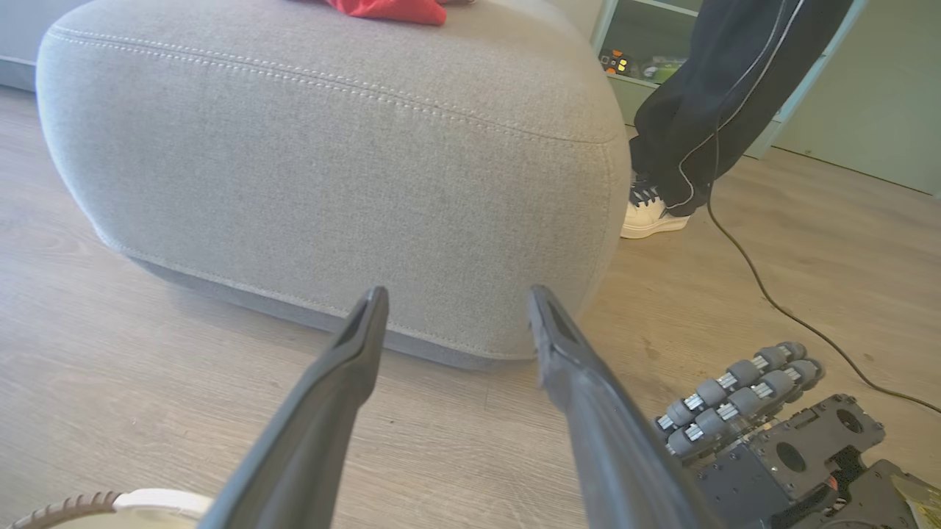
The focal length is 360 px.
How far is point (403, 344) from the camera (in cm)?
40.1
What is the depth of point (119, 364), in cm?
39.7
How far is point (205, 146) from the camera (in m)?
0.283
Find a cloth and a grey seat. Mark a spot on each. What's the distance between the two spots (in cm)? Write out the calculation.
Cloth: pixel (684, 107), depth ≈ 71.9 cm
Grey seat: pixel (312, 155), depth ≈ 27.1 cm
Difference in the image plane ≈ 60.0 cm
Depth difference = 71.9 - 27.1 = 44.8 cm
Straight-line distance = √(difference in the image plane² + depth difference²) = √(60.0² + 44.8²) = 74.9 cm
